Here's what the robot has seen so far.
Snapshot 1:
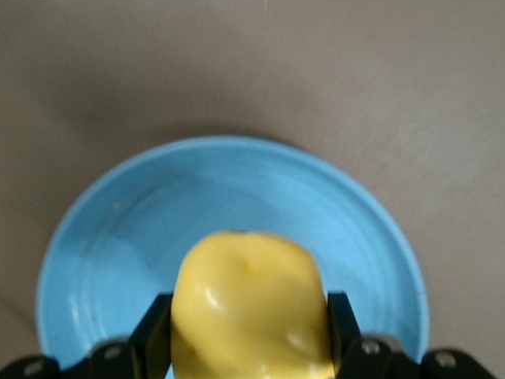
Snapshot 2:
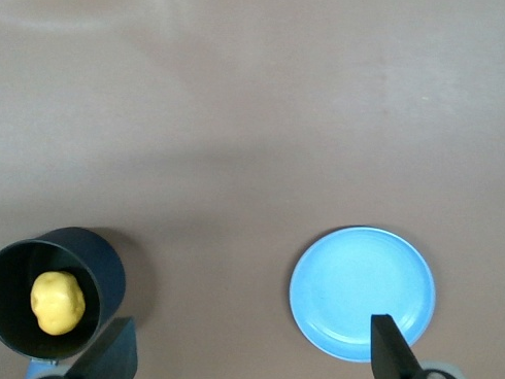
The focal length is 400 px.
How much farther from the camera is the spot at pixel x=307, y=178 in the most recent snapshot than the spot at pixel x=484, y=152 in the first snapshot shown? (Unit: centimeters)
35.7 centimeters

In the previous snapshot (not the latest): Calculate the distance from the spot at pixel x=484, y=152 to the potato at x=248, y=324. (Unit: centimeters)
14.8 centimeters

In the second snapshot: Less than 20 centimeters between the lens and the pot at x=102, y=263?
no

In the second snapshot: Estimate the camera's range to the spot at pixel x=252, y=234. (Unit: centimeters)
57.5 centimeters

